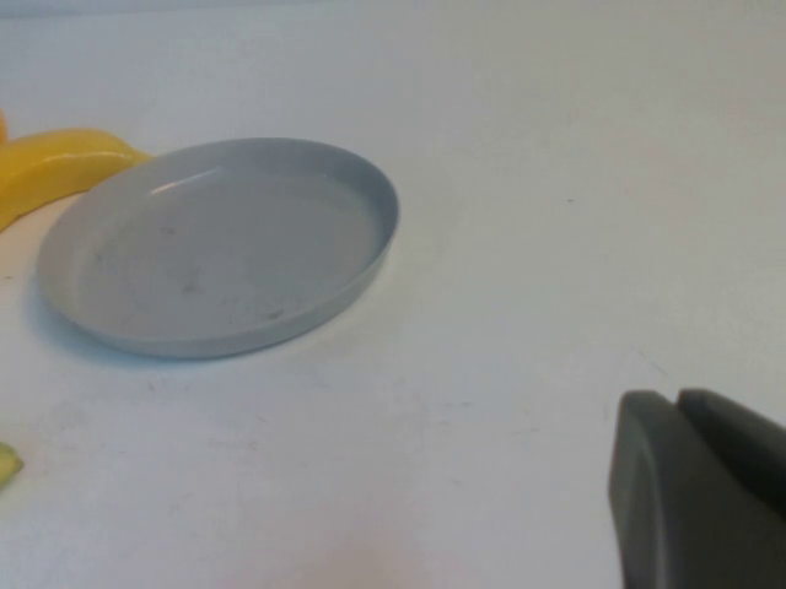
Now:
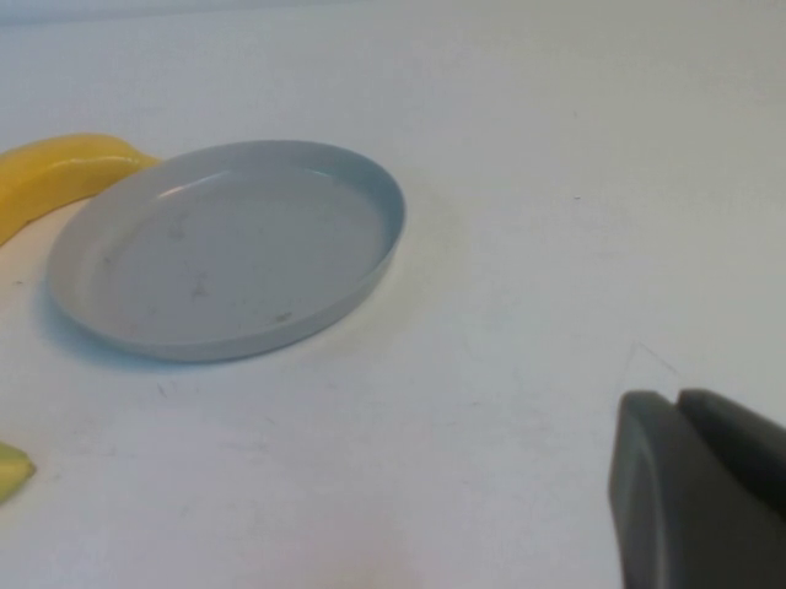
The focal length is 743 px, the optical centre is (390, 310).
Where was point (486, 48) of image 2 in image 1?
[481, 50]
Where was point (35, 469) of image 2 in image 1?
[22, 464]
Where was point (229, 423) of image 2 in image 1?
[219, 421]
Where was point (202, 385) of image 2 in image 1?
[192, 382]
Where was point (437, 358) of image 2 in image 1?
[429, 358]
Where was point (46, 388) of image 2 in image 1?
[35, 383]
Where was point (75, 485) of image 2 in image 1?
[63, 481]
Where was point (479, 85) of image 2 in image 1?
[473, 87]
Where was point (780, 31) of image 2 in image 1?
[773, 38]
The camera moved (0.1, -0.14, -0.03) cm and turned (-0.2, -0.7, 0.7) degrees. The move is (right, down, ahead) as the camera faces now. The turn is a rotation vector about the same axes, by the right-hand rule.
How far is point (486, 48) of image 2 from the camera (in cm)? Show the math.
Same point in image 1: (481, 50)
Lens distortion: small
With the camera's turn undone = (481, 50) rotated by (0.2, 0.7, -0.7) degrees = (487, 46)
Parallax in y = 46 − 48 = -2 px, too small to triangulate
Depth by eye ≈ 64.3 cm
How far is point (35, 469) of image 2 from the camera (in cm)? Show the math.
Same point in image 1: (22, 464)
Lens distortion: small
With the camera's turn undone = (22, 464) rotated by (0.2, 0.7, -0.7) degrees = (35, 465)
Parallax in y = 465 − 469 = -4 px, too small to triangulate
Depth by eye ≈ 30.9 cm
